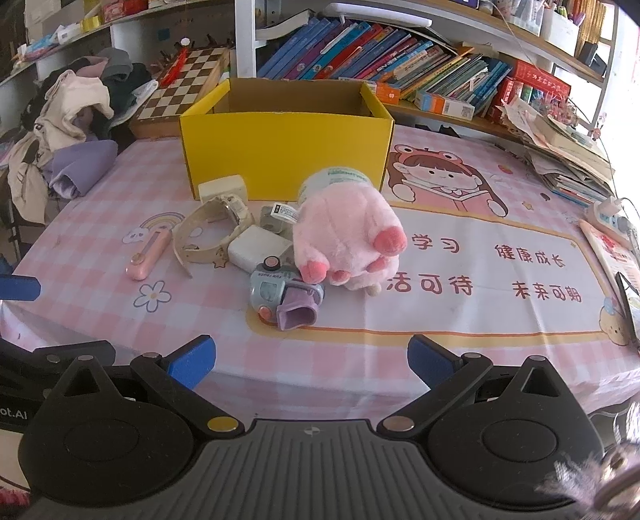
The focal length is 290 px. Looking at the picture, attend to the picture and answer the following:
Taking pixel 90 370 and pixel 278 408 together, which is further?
pixel 278 408

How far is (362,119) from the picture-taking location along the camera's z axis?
0.286 metres

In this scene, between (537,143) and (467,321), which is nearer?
(467,321)

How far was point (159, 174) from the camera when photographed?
0.416 meters

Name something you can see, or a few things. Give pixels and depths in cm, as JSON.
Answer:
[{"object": "open yellow cardboard box", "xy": [279, 148], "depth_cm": 31.6}]

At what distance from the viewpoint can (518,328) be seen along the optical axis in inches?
9.85

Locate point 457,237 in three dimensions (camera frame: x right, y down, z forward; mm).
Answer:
(185, -35, 341)

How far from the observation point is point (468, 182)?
44.6cm

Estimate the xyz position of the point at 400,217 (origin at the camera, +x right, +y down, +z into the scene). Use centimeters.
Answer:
(11.4, -6.0, 36.0)

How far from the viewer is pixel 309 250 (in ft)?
0.706

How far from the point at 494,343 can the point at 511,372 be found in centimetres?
20.6

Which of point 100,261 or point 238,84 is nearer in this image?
point 100,261

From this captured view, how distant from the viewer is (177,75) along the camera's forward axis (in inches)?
20.84

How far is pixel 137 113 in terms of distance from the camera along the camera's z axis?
49.7 centimetres

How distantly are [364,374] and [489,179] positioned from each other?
45.3 cm

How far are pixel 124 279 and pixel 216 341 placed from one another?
5.24 inches

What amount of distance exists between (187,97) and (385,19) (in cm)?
44.1

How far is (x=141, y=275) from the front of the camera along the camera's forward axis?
269mm
